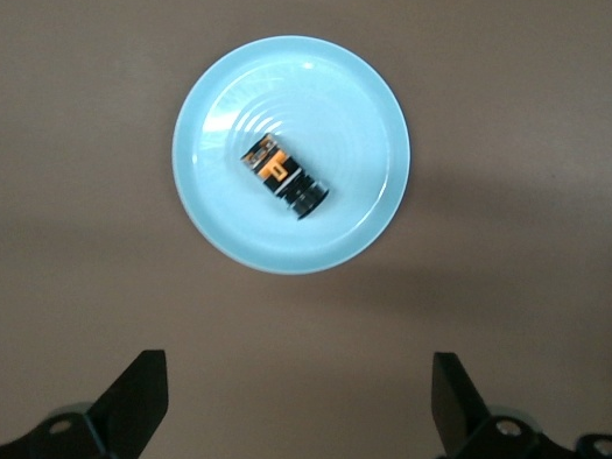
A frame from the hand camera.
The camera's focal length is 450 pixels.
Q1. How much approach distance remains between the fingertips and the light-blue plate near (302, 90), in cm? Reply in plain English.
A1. The forward offset of the light-blue plate from the gripper's fingertips along the approach axis is 21.2cm.

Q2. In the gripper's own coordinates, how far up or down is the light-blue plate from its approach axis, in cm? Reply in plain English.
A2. For the arm to point straight at the light-blue plate, its up/down shift in the gripper's own frame is 13.8cm up.

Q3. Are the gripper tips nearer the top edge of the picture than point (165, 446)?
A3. Yes.

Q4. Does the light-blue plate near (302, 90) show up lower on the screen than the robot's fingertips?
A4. No.

